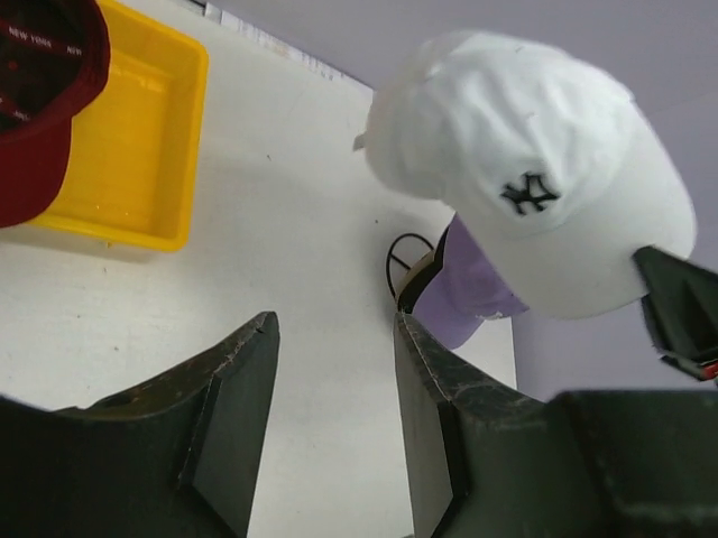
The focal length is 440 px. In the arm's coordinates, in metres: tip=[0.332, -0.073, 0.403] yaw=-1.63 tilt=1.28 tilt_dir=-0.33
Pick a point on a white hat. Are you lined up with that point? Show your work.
White hat: at (502, 128)
Going straight down, the gripper lands at: (88, 375)
Offset right in the image ≈ 0.146 m
Offset up in the image ≈ 0.148 m
Image right, in the arm's axes = (cos(yaw), sin(yaw)) = (cos(-1.63), sin(-1.63)) = (-0.059, -0.998)
Image up, in the arm's axes = (-sin(yaw), cos(yaw)) = (0.998, -0.059)
Move = offset right × image right + offset up × image up = 0.146 × (-0.059, -0.998) + 0.148 × (0.998, -0.059) = (0.139, -0.154) m
Target = tip + move = (0.332, -0.073) + (0.139, -0.154) = (0.471, -0.227) m
Distance to move = √(0.139² + (-0.154)²) = 0.207 m
Lined up (within 0.02 m)? 0.207 ≥ 0.02, so no
